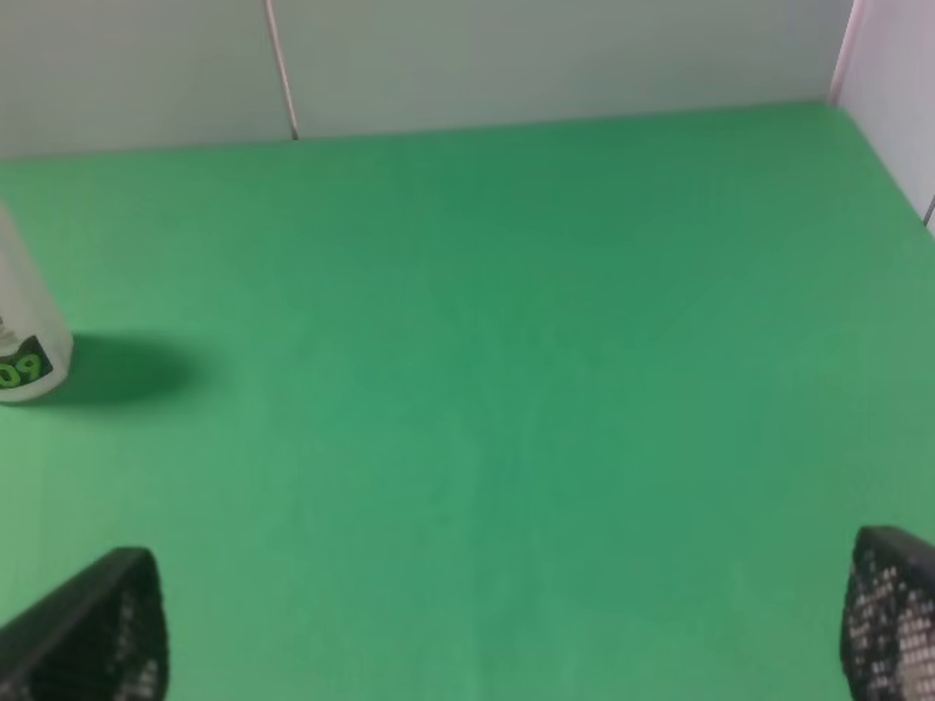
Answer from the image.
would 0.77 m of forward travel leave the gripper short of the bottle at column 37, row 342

no

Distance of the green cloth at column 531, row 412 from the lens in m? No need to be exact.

0.48

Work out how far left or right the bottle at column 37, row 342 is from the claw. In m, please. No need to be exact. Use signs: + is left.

0.23

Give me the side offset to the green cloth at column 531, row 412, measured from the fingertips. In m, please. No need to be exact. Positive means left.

-0.03

